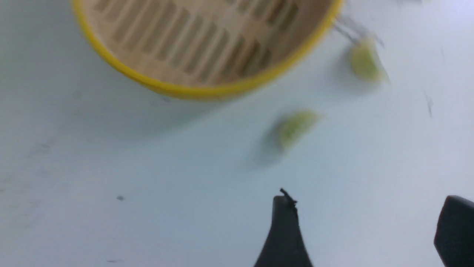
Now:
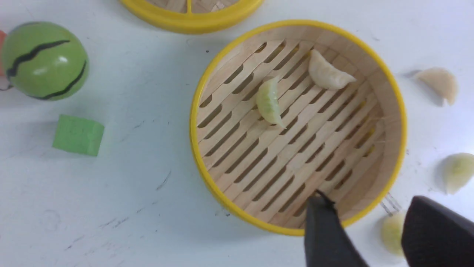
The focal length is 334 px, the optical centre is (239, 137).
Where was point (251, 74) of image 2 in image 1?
out of view
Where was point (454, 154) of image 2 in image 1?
out of view
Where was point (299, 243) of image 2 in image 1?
[260, 110]
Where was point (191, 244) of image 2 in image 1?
[139, 145]
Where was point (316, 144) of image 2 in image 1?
out of view
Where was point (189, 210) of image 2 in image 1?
[124, 109]
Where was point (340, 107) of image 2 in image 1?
out of view
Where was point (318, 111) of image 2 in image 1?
out of view
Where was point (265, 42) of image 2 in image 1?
out of view
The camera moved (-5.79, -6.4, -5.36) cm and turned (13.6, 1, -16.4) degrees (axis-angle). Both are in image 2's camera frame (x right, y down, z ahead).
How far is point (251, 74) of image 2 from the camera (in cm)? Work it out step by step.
In image 1: out of view, so can't triangulate
Depth by eye: about 38.3 cm
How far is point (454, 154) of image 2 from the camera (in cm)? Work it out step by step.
In image 1: out of view, so can't triangulate
Depth by eye: about 42.8 cm
